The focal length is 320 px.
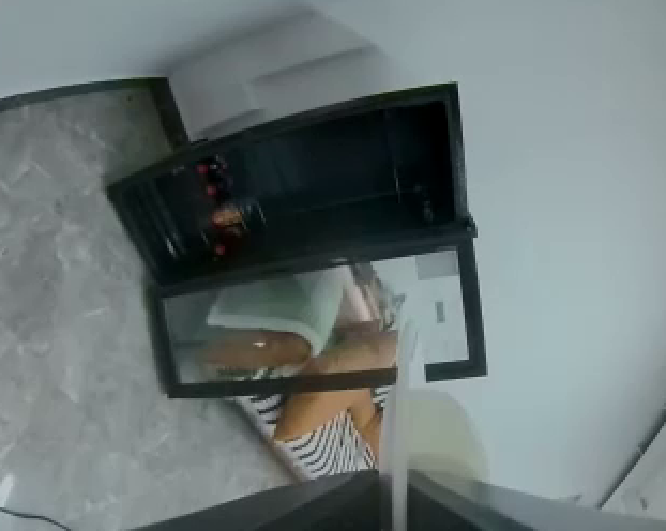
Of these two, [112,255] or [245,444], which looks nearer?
[112,255]

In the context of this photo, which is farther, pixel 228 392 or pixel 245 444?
pixel 245 444

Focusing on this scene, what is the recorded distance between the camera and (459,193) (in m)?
0.720

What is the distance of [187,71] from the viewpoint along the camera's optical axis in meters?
1.064

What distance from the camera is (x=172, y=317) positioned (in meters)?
0.989

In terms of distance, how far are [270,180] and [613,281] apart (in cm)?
158.3

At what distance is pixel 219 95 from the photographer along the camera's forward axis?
1094mm

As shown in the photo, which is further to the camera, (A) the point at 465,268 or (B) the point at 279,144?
(B) the point at 279,144

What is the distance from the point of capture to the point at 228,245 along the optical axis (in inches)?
39.62

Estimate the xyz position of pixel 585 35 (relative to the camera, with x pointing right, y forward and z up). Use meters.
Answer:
(0.811, 0.801, 0.845)

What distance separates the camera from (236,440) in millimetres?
1208

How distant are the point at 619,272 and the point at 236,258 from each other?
1.646 m

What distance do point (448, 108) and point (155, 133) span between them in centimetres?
101.4

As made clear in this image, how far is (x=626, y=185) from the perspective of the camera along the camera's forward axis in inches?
39.31

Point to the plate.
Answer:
(399, 410)

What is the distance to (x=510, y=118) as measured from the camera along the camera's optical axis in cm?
100.6

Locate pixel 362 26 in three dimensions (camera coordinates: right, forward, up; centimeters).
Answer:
(6.6, 94.1, 77.1)

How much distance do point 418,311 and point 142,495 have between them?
97.7cm
